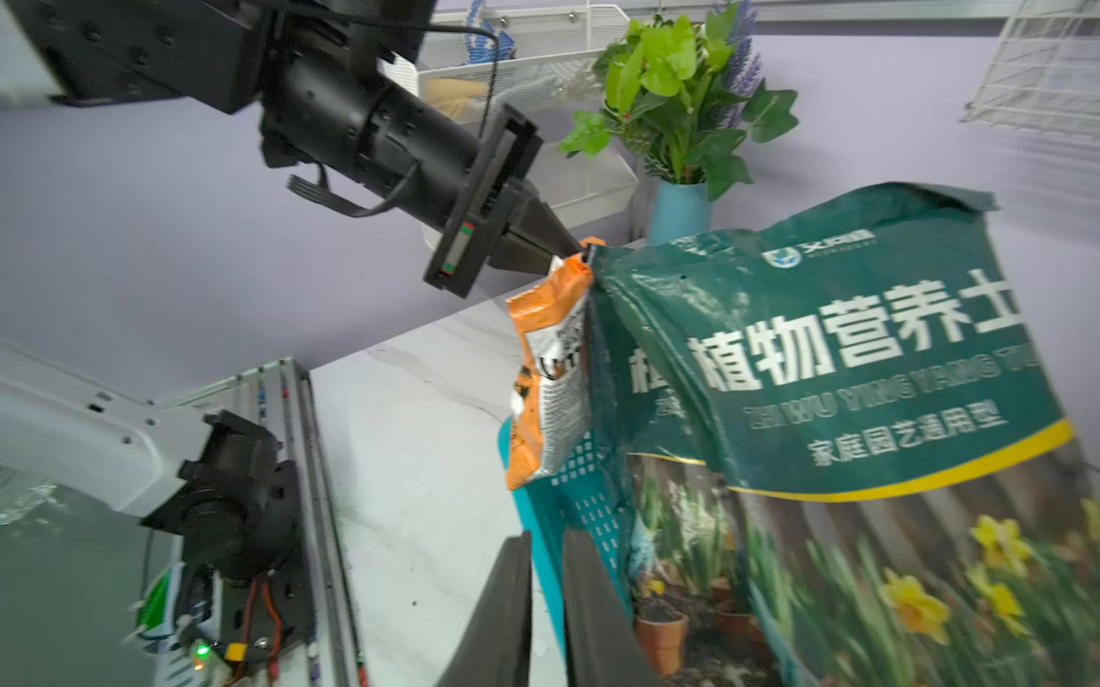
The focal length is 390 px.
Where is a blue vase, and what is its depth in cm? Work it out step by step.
Location: (682, 206)
Edges: (652, 211), (711, 216)
Size in the image = √((711 - 652)² + (216 - 211)²) = 59 px
Physical size ≈ 7.7 cm
Distance = focal length × physical size / size in the image = 390 × 7.7 / 59 = 50.9 cm
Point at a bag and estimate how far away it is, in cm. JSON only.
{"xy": [834, 344], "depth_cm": 19.4}
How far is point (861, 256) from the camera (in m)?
0.208
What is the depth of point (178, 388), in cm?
56.2
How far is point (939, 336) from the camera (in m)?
0.194
